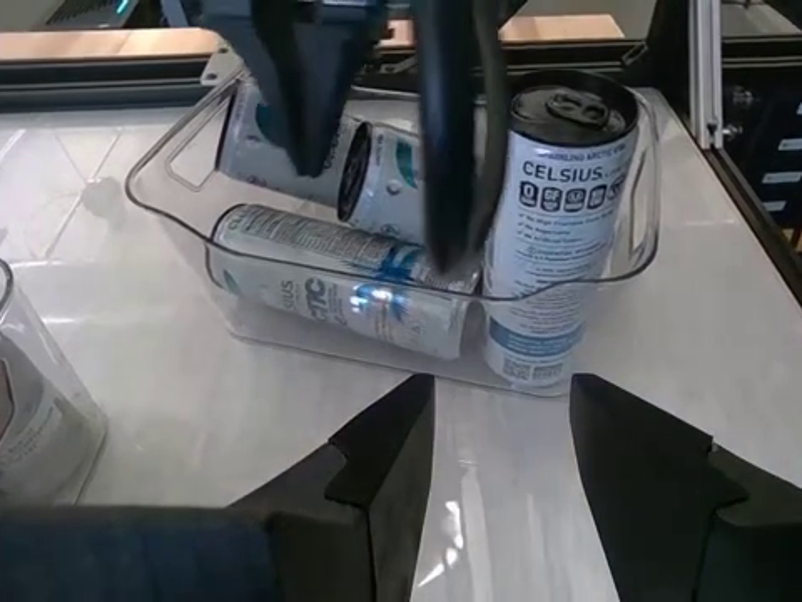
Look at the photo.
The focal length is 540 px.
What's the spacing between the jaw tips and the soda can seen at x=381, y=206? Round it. Around 19 centimetres.
